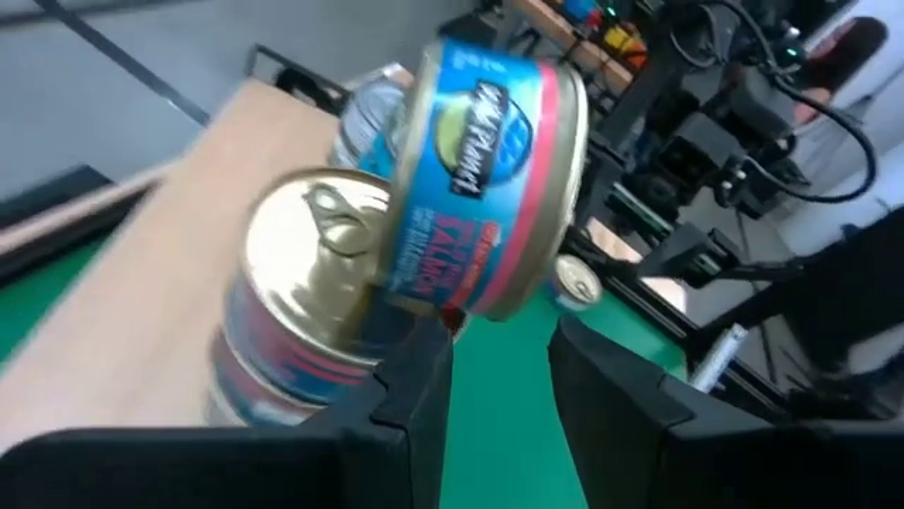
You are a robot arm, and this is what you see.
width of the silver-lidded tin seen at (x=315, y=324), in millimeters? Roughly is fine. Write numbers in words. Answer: forty-eight millimetres
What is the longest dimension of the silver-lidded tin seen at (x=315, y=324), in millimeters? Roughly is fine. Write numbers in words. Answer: eighty-five millimetres
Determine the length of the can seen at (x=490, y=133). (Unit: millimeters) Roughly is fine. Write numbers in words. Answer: seventy-one millimetres
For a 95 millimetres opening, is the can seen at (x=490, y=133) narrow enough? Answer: yes
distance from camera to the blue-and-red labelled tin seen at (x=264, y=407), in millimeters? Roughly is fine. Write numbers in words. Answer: one hundred seventy-five millimetres
